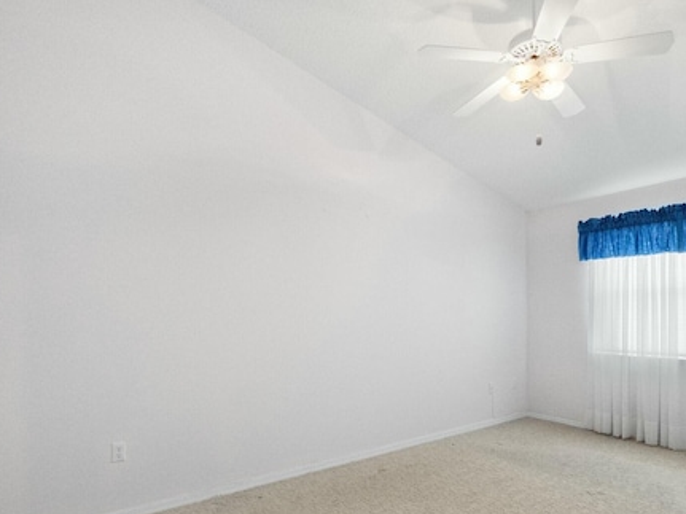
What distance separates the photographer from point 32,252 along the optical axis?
2.50 m

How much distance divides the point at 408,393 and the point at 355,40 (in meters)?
2.71

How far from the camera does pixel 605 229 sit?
3.73m

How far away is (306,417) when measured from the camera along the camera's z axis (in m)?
3.10

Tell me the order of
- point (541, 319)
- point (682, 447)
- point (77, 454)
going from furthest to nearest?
1. point (541, 319)
2. point (682, 447)
3. point (77, 454)

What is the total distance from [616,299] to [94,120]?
4196mm

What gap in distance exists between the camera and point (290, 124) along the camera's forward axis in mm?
3325

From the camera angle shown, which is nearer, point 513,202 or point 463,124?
point 463,124

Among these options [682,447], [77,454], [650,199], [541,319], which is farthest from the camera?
[541,319]

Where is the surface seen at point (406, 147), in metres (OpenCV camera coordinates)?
(0.60, -0.96, 3.84)

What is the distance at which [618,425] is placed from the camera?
342cm

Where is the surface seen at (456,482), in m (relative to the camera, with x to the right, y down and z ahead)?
(0.79, 1.57, 2.68)

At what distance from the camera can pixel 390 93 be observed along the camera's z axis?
3.35 meters

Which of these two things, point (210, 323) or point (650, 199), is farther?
point (650, 199)

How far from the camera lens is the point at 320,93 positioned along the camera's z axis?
11.4ft

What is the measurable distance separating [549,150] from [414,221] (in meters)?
1.28

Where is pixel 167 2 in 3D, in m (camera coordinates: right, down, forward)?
(-1.03, -1.54, 3.02)

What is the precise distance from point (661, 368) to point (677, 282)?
2.49 feet

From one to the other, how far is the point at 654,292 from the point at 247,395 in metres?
3.49

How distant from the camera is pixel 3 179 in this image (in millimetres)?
2498

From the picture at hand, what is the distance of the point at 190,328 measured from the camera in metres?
2.81

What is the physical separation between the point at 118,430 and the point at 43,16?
7.45 feet

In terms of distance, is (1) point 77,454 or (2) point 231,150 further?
(2) point 231,150
